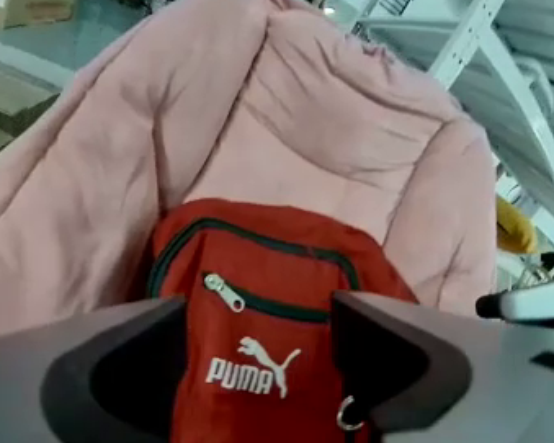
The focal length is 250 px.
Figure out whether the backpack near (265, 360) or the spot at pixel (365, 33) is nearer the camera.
backpack near (265, 360)
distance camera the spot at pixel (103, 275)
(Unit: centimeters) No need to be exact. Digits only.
18
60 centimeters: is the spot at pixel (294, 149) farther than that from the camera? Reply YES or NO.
NO
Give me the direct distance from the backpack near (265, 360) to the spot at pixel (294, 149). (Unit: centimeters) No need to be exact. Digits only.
30
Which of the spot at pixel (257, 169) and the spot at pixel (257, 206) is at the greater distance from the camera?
spot at pixel (257, 169)
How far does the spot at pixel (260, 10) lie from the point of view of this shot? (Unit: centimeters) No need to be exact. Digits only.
29
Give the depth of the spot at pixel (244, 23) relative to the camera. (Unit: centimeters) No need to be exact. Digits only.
27
